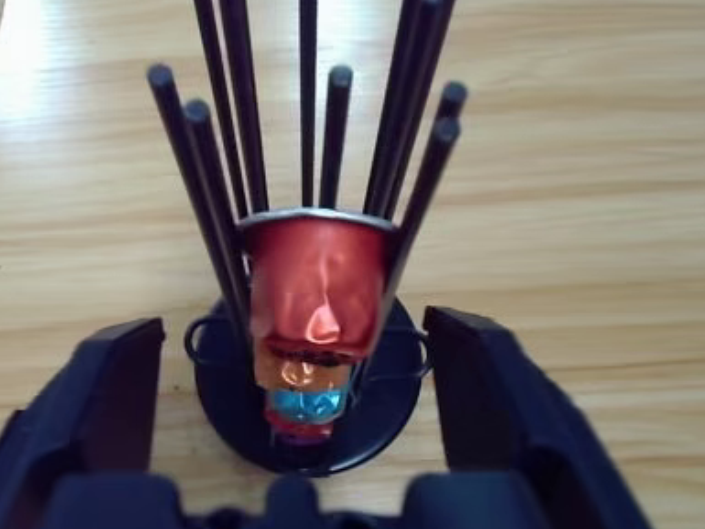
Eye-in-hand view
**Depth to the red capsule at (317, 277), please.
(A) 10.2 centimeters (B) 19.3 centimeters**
A

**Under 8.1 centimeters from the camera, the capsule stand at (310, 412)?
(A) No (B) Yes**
A

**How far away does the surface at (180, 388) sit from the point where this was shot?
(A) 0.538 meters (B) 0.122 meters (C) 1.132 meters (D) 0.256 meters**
D

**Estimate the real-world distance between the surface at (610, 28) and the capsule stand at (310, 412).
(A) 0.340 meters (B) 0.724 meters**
A

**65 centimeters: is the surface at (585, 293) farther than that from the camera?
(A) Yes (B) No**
B

